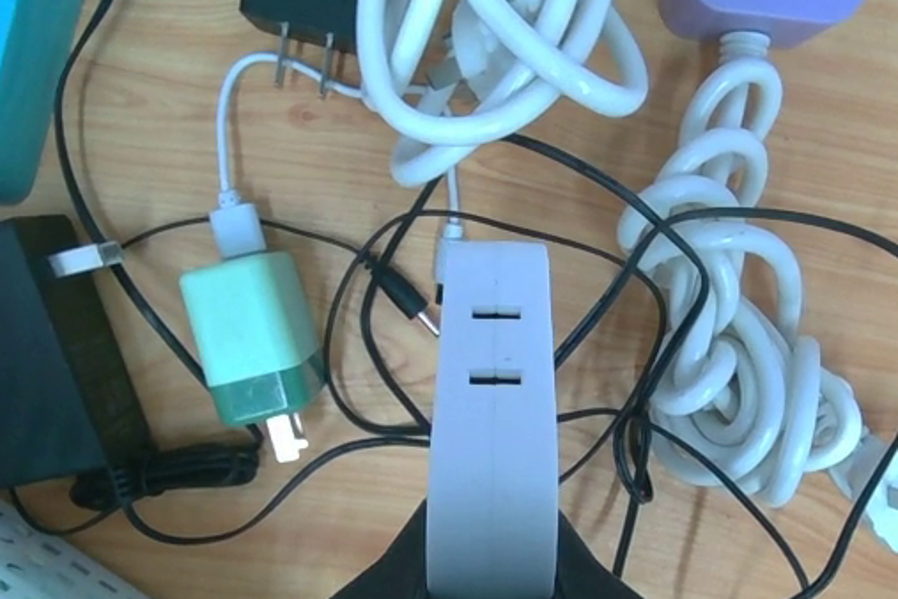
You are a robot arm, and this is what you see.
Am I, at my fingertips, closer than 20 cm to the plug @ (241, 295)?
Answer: Yes
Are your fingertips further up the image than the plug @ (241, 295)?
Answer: No
